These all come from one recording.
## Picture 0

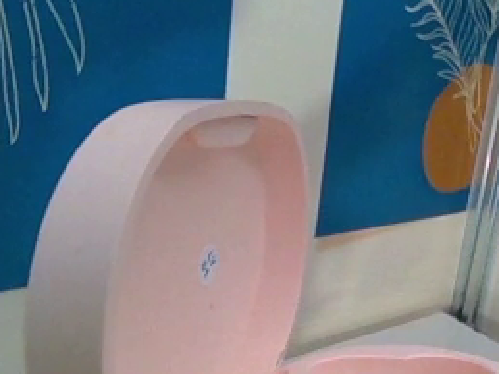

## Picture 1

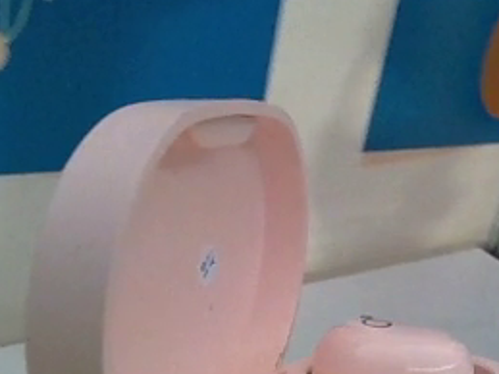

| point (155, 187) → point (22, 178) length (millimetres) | 514 |
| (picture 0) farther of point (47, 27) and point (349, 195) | point (349, 195) |
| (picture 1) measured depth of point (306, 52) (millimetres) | 660 |
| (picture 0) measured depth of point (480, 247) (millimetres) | 964 |
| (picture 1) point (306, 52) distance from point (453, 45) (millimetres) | 185 |
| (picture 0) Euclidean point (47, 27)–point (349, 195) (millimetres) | 366 |
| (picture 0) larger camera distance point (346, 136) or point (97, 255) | point (346, 136) |
